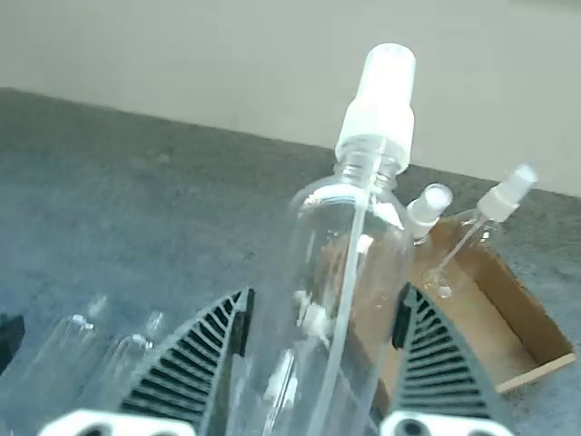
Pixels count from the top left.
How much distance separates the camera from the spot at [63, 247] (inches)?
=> 14.8 inches
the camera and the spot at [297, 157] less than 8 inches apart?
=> no
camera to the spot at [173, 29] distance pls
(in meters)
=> 0.438 meters
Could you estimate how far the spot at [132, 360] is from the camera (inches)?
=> 12.4 inches
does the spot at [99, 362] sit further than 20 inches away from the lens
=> no
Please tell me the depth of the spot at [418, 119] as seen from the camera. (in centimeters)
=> 45.6 centimeters
